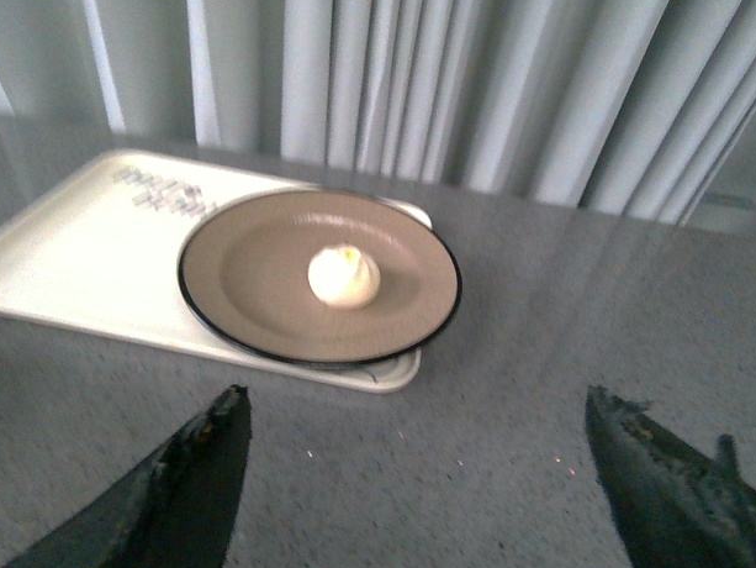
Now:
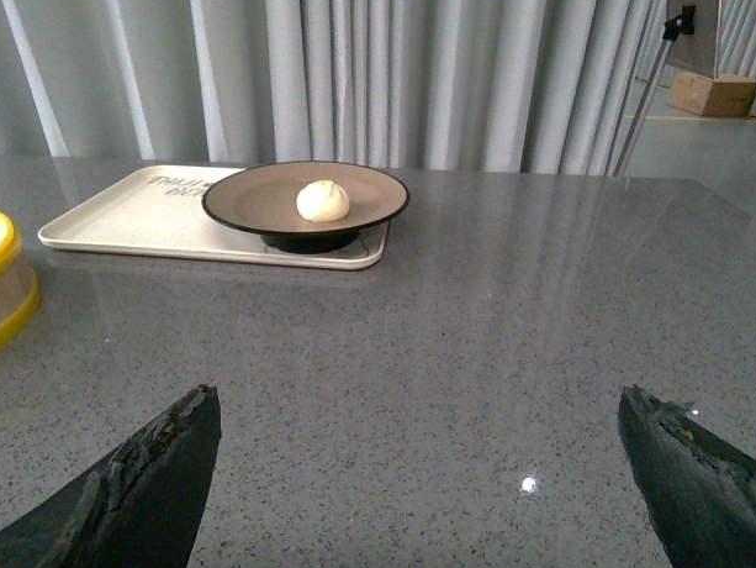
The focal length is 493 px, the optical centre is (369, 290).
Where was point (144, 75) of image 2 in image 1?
[115, 26]
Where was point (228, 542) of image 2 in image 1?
out of view
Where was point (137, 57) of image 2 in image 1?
[105, 0]
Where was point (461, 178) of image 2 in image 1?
[510, 211]
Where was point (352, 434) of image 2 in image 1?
out of view
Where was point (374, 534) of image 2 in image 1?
out of view
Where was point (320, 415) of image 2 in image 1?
out of view
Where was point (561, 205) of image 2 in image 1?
[632, 277]
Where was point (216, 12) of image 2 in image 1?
out of view
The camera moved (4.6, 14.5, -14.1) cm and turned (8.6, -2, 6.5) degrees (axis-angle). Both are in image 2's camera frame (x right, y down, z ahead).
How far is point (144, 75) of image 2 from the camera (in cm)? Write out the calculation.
In image 1: (115, 26)
Lens distortion: small
With the camera's turn undone = (115, 26) rotated by (-8.6, 2, -6.5) degrees = (129, 145)
Parallax in y = 145 - 75 = 70 px
Pixels from centre = 145 - 290 = -145 px
Depth = (focal length * move down - pixels from centre * move ahead) / parallax = (493 * 14.5 - (-145) * (-14.1)) / 70 = (7148.5 - 2044.5) / 70 = 5104 / 70 = 72.9 cm
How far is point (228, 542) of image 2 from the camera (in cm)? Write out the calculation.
In image 1: out of view, so can't triangulate
Estimated depth ≈ 24.2 cm
